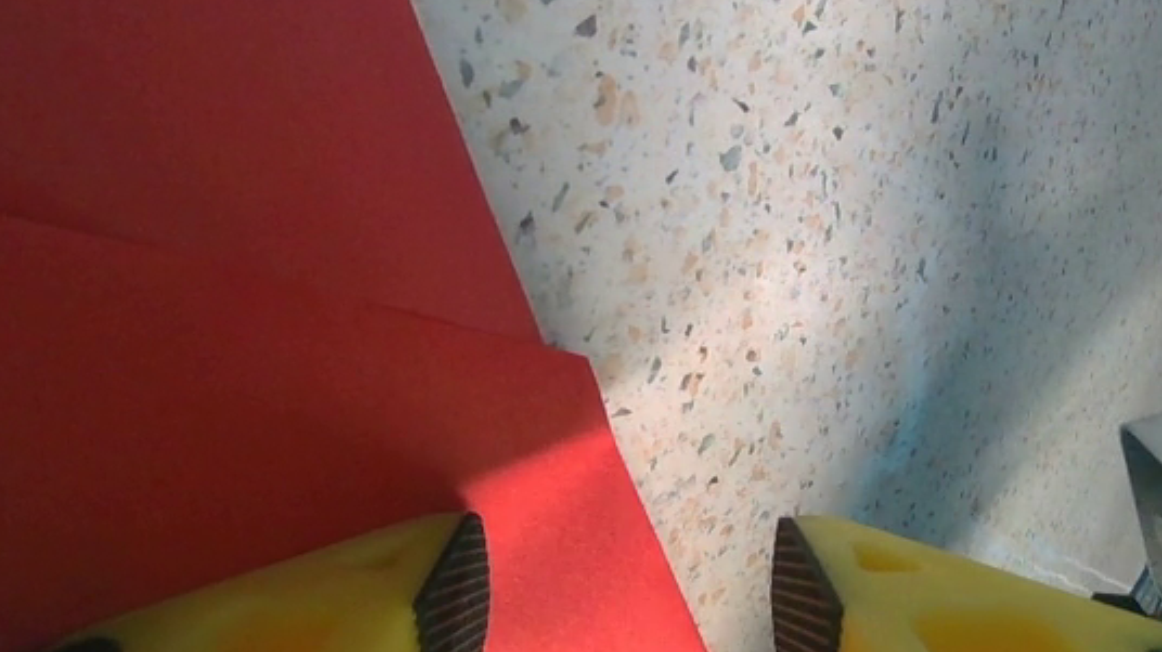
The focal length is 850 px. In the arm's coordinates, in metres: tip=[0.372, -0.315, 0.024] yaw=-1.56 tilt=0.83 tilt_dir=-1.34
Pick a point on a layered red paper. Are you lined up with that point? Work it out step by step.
Layered red paper: pixel (183, 269)
Going straight down, the gripper lands at: (552, 509)
Error right in the image ≈ -0.037 m
Error up in the image ≈ 0.040 m
Image right, in the arm's axes = (cos(yaw), sin(yaw)) = (cos(-1.56), sin(-1.56)) = (0.011, -1.000)
Image up, in the arm's axes = (-sin(yaw), cos(yaw)) = (1.000, 0.011)
Move = error right · image right + error up · image up = -0.037 · (0.011, -1.000) + 0.040 · (1.000, 0.011) = (0.040, 0.037) m
New position = tip + move = (0.372, -0.315) + (0.040, 0.037) = (0.412, -0.278) m
Length of the move = √(0.040² + 0.037²) = 0.054 m
Lined up (within 0.02 m)? 0.054 ≥ 0.02, so no
